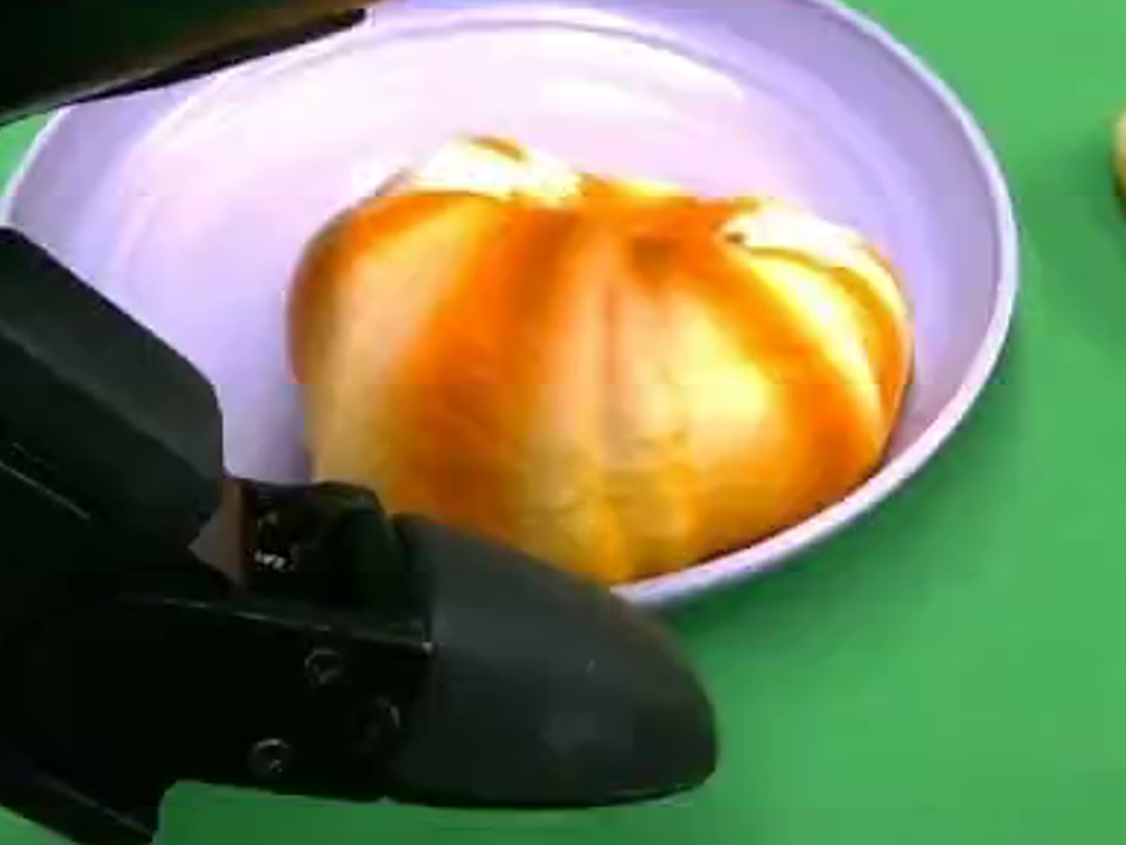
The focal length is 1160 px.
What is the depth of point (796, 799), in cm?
16.7
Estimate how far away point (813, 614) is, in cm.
18.8
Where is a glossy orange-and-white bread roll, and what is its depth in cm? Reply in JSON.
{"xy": [611, 377], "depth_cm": 17.1}
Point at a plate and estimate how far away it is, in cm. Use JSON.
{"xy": [690, 68], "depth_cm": 28.4}
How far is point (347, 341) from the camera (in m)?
0.182
